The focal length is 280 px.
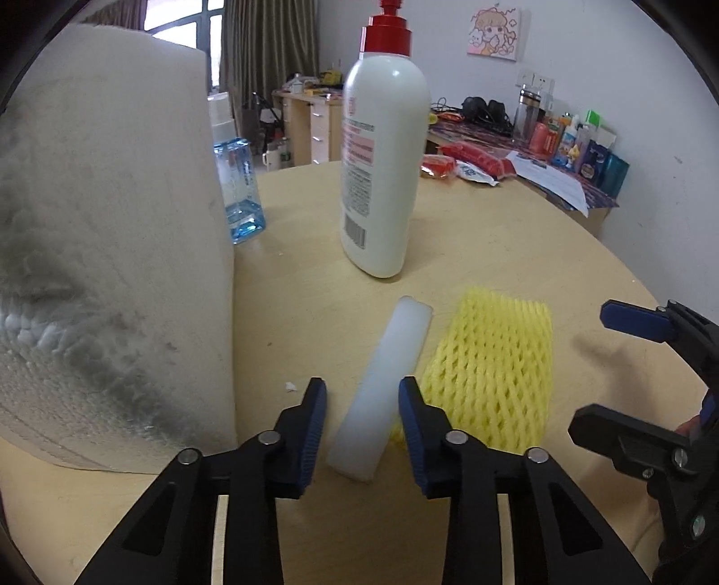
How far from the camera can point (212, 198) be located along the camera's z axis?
0.425ft

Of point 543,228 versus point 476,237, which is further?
point 543,228

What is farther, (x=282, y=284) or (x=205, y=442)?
(x=282, y=284)

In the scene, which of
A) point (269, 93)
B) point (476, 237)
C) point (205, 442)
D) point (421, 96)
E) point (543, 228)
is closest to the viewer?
point (205, 442)

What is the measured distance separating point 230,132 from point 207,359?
16.7 cm

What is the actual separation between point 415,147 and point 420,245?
0.10 m

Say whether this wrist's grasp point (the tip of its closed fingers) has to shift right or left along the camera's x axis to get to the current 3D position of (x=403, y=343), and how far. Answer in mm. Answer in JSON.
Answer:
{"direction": "right", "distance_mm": 23}

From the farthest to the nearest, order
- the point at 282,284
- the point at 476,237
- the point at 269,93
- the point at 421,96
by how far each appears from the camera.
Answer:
1. the point at 269,93
2. the point at 476,237
3. the point at 282,284
4. the point at 421,96

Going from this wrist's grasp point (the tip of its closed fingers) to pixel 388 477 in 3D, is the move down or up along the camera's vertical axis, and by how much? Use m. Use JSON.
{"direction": "down", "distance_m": 0.039}

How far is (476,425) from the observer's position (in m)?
0.12

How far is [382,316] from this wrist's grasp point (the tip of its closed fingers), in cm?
5.4

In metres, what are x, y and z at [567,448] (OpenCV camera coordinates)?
(0.118, 0.078, 0.112)

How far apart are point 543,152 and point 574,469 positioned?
99.0cm

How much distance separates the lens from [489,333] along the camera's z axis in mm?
151

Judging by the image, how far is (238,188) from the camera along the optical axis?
0.19 metres

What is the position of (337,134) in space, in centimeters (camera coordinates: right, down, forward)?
(-13.0, -95.9, 126.5)

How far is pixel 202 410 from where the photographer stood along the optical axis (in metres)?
0.08

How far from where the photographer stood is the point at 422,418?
9.1 centimetres

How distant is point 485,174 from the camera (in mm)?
344

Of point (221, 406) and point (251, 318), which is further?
point (251, 318)

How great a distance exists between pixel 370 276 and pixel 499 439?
0.14 m

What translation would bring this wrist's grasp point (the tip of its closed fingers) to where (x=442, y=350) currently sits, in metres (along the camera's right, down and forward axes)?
(0.045, -0.014, 0.020)

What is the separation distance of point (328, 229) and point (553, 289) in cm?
20.9

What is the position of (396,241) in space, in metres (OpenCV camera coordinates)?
(0.022, -0.045, 0.172)

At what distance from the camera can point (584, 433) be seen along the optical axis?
0.07 metres

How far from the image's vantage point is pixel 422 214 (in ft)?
0.87

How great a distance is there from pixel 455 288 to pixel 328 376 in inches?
4.41
